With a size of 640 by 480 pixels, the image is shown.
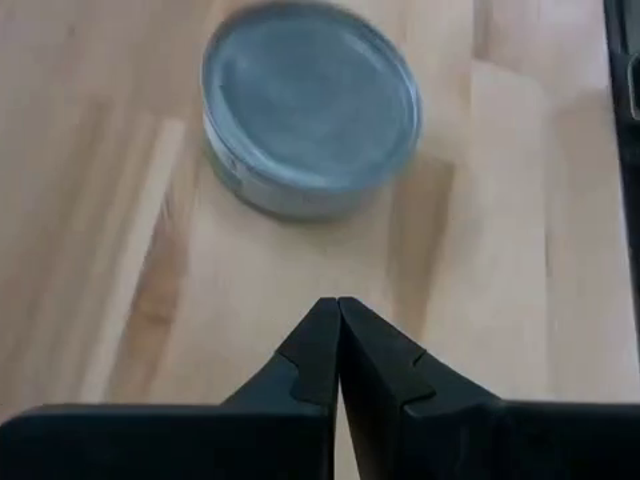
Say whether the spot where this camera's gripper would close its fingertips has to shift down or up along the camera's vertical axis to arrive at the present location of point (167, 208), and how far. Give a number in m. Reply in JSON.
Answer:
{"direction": "up", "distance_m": 0.032}

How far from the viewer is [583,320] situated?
0.207 meters

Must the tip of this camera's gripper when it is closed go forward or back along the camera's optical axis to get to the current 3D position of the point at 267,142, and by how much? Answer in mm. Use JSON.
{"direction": "forward", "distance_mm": 37}

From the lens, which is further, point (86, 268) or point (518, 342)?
point (518, 342)

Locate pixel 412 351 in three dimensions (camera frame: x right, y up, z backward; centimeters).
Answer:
(1.6, -1.9, -7.5)

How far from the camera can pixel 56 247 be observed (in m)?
0.151

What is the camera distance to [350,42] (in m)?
0.170

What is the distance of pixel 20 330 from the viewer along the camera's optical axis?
140 mm

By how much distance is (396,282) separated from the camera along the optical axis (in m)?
0.186

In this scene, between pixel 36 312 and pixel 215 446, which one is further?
pixel 36 312

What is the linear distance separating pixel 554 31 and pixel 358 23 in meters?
0.164

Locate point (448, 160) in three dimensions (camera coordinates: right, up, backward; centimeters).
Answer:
(6.3, 3.9, -21.4)

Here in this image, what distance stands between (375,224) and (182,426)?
0.533 ft

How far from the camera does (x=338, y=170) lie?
0.151 metres

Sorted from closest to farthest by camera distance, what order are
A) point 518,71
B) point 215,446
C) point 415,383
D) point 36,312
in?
point 215,446
point 415,383
point 36,312
point 518,71

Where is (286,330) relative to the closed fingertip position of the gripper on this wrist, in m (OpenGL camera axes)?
(-0.019, -0.015, -0.056)

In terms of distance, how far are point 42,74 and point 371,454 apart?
186mm

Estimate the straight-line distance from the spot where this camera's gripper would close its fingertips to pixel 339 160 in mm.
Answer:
64

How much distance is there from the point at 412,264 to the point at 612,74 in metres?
0.195

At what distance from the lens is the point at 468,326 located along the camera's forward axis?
0.189 metres

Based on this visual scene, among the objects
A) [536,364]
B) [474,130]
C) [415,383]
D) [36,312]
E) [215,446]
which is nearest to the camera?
[215,446]

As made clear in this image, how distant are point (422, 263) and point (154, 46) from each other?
152 millimetres

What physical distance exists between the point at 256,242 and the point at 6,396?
0.099 metres

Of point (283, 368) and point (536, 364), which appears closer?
point (283, 368)

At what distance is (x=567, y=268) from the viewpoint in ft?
0.702

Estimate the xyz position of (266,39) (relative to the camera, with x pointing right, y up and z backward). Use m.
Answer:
(-0.020, 0.074, -0.159)

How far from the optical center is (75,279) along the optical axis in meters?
0.149
